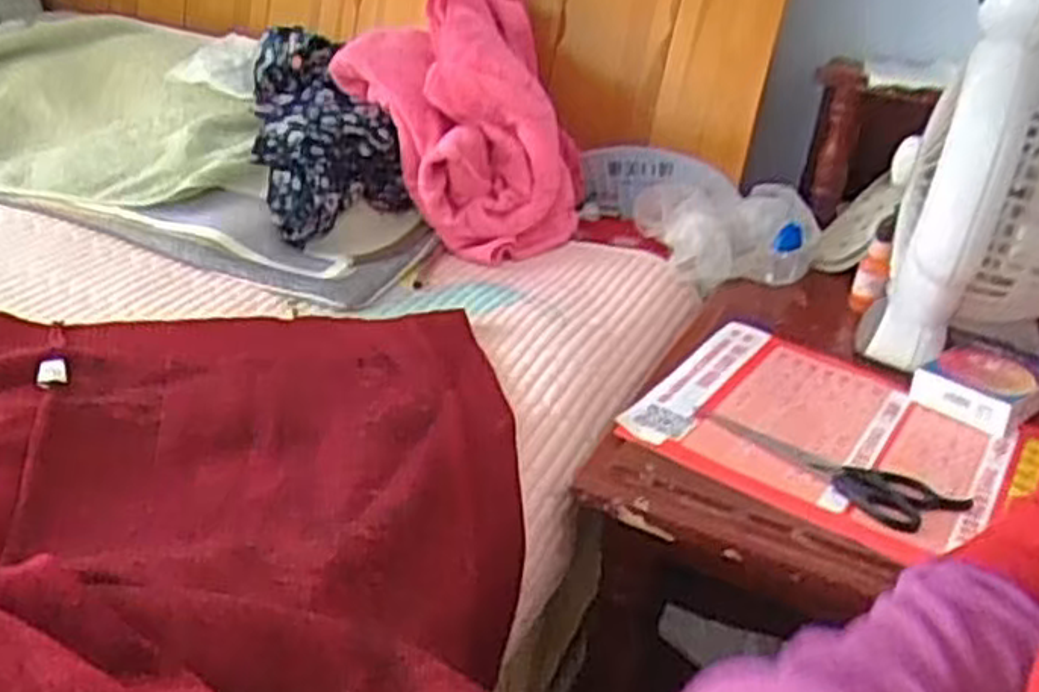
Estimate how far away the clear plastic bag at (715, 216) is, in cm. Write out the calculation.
Edge pixels: (581, 171), (817, 244)
Real size: about 23.5 cm
Size in the image = sqrt((817 - 581)^2 + (244 - 171)^2) = 247 px
Focal length: about 1030 px
Distance from the camera = focal length * real size / size in the image = 1030 * 23.5 / 247 = 98.0 cm
